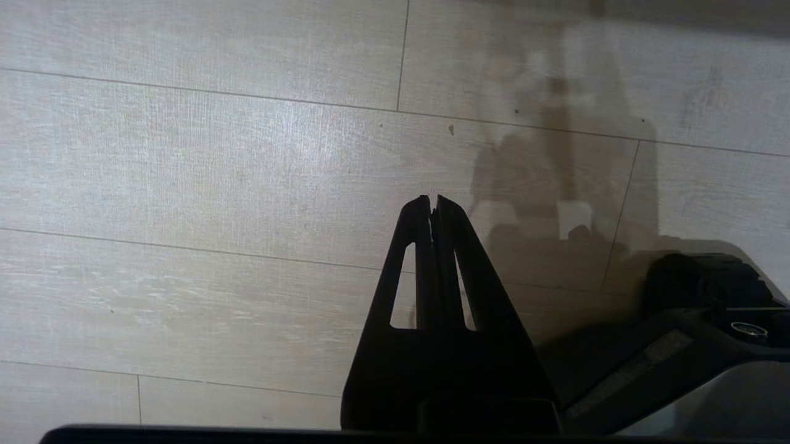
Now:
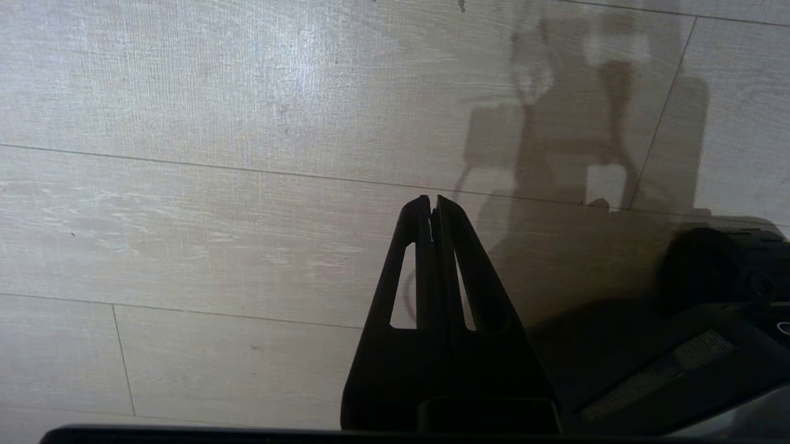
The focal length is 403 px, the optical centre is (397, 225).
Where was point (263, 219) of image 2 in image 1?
[281, 300]
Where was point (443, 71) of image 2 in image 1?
[437, 179]
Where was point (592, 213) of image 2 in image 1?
[569, 295]
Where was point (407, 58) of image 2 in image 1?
[407, 169]
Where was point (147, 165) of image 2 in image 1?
[185, 252]
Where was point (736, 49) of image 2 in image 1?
[675, 164]
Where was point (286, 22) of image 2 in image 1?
[310, 141]
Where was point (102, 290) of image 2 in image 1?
[130, 361]
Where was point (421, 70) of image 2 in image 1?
[419, 179]
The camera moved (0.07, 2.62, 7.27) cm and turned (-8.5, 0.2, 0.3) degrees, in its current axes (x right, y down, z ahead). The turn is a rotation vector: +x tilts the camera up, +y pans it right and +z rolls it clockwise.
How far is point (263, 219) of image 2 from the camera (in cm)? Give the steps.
In image 1: (281, 300)
Lens distortion: small
With the camera's turn undone = (281, 300) rotated by (8.5, -0.2, -0.3) degrees = (282, 240)
Shift in y = 240 - 219 = 21 px
Pixels from centre = 240 - 225 = 15 px
Depth = (focal length × move down - pixels from centre × move ahead) / shift = (403 × 2.62 - 15 × 7.27) / 21 = (1055.86 - 109.05) / 21 = 946.81 / 21 = 45.1 cm
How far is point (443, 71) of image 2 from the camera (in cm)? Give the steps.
In image 1: (437, 179)
Lens distortion: small
With the camera's turn undone = (437, 179) rotated by (8.5, -0.2, -0.3) degrees = (436, 117)
Shift in y = 117 - 71 = 46 px
Pixels from centre = 117 - 225 = -108 px
Depth = (focal length × move down - pixels from centre × move ahead) / shift = (403 × 2.62 - (-108) × 7.27) / 46 = (1055.86 - (-785.16)) / 46 = 1841.02 / 46 = 40.0 cm
